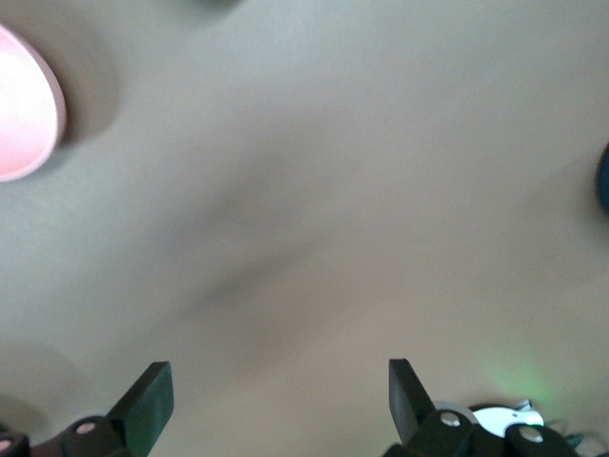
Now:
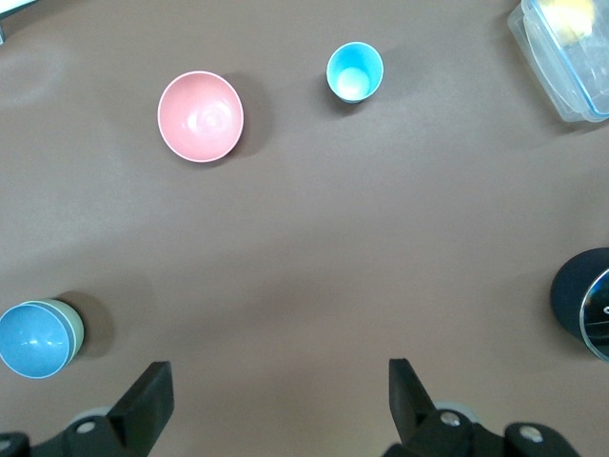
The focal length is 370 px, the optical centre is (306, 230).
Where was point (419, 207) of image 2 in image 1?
[390, 123]
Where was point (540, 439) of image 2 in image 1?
on the gripper
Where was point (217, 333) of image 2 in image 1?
[177, 373]
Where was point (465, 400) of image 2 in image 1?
[505, 340]
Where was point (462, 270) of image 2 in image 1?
[472, 193]
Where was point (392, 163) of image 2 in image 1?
[330, 67]
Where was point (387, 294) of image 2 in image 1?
[379, 256]
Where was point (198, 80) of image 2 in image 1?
out of view
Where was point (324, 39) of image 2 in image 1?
out of view
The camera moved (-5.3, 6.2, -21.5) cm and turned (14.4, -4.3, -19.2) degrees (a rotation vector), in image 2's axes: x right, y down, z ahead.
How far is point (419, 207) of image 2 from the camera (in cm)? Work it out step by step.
Same point in image 1: (390, 123)
Lens distortion: small
Corrected for the turn = (390, 123) rotated by (-14.4, 4.3, 19.2) degrees = (432, 253)
Parallax in y = 253 - 207 = 46 px
Pixels from centre = 253 - 230 = 23 px
Depth = (focal length * move down - pixels from centre * move ahead) / parallax = (370 * 6.2 - 23 * (-21.5)) / 46 = (2294 - (-494.5)) / 46 = 2788.5 / 46 = 60.6 cm
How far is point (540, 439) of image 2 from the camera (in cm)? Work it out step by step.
Same point in image 1: it moves with the camera, so can't triangulate
Depth by eye: about 9.2 cm
